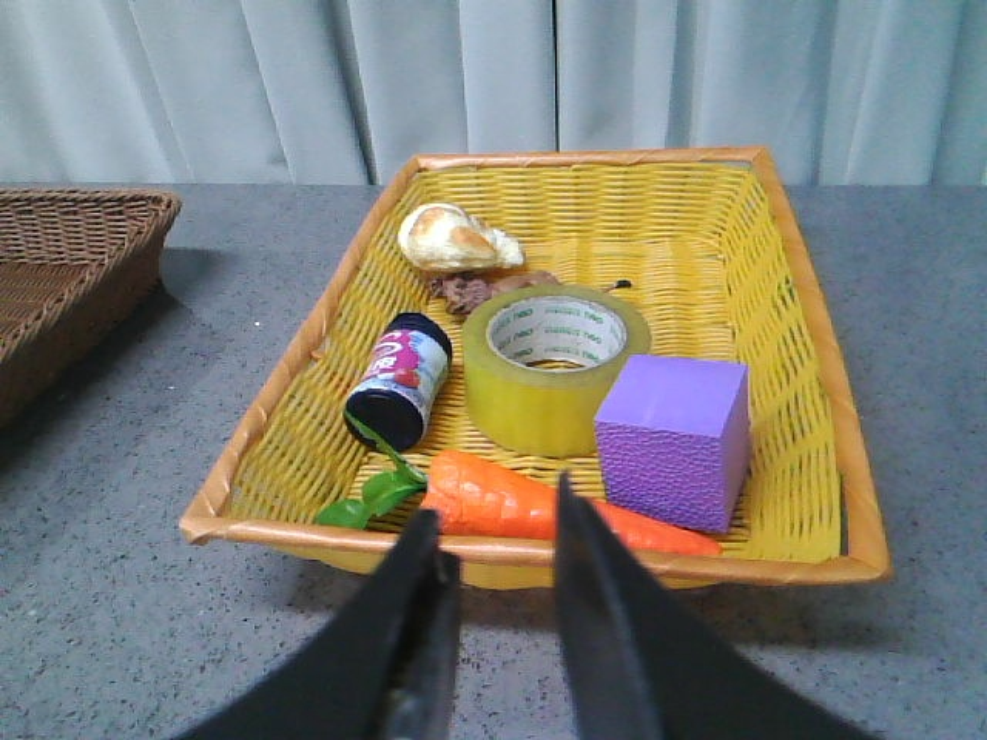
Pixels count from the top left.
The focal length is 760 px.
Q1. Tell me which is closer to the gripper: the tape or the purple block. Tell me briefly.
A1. The purple block — that one's closer.

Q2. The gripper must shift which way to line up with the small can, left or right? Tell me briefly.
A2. Left, as far as I can tell.

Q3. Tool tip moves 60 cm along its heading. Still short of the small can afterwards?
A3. no

